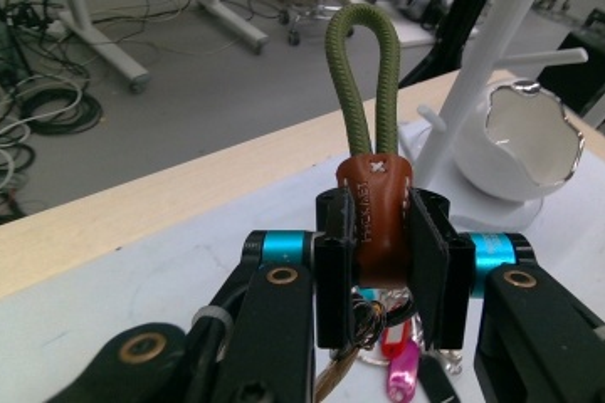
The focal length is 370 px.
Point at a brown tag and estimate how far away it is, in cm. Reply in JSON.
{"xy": [375, 173], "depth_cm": 10.2}
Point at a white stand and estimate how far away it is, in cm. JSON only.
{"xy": [76, 20], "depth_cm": 134.6}
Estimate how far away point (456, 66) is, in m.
1.41
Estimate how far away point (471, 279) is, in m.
0.08
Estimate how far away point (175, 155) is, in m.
1.18
